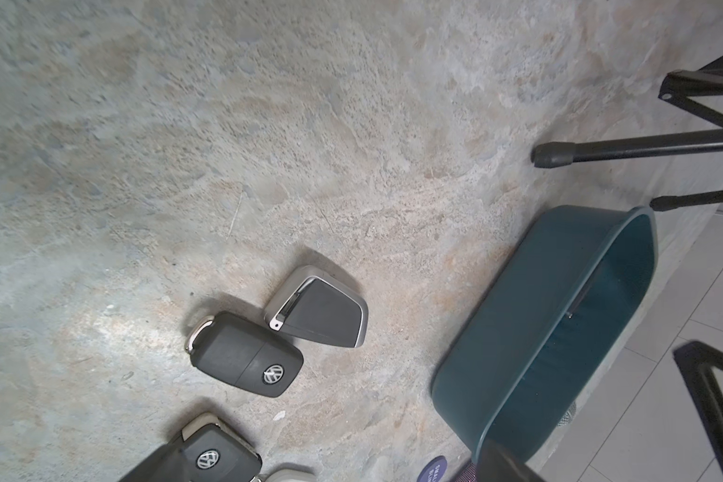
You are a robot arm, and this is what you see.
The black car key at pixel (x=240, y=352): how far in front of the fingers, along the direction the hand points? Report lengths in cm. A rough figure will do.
about 7 cm
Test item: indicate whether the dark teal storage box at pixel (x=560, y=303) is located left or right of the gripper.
right
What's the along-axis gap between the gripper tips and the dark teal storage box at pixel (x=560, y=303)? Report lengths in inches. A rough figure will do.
about 5 in
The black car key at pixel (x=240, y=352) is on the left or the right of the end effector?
left
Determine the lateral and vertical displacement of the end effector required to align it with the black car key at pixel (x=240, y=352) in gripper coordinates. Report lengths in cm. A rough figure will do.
5 cm left / 2 cm down
